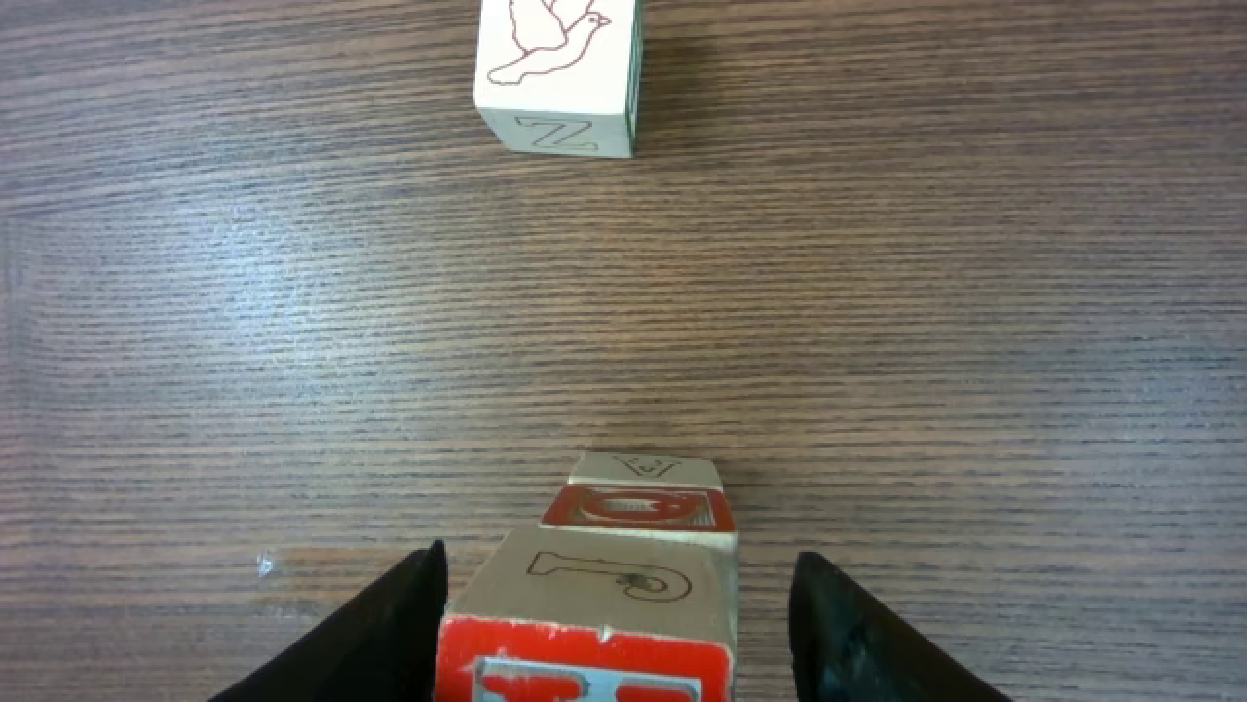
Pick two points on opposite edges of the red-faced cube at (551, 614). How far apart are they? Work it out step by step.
True size ~ 3.0 cm
Edge pixels: (447, 614), (733, 614)
Apparent size = 733 - 447 = 286 px
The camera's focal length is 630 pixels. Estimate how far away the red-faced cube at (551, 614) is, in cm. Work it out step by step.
Distance = focal length * true size / apparent size = 630 * 3.0 / 286 = 6.6 cm
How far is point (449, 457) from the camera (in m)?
0.155
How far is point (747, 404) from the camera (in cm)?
15.0
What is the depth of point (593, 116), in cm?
12.3
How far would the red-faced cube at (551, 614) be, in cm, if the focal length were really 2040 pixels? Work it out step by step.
Distance = focal length * true size / apparent size = 2040 * 3.0 / 286 = 21.4 cm
